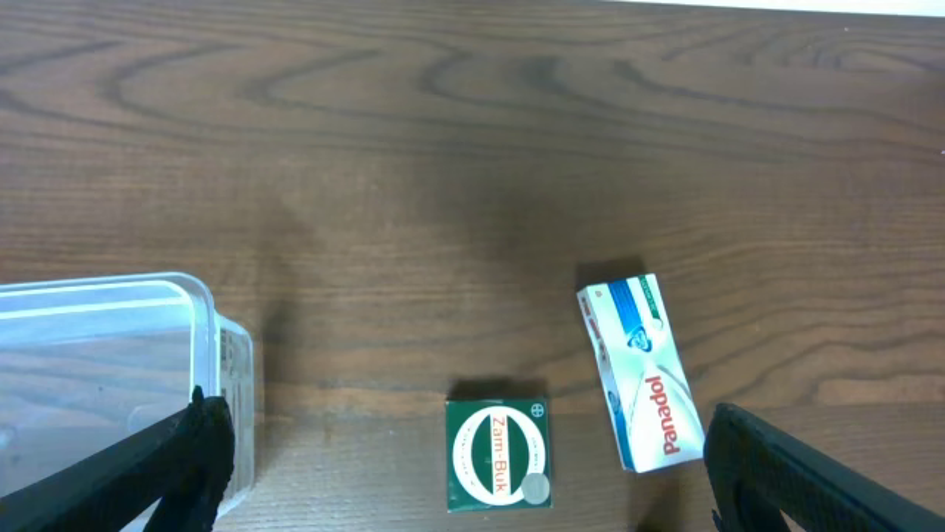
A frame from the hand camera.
[request] Fingertips: closer than 100 mm to the green Zam-Buk box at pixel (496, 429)? Format: JSON
[reply] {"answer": false}
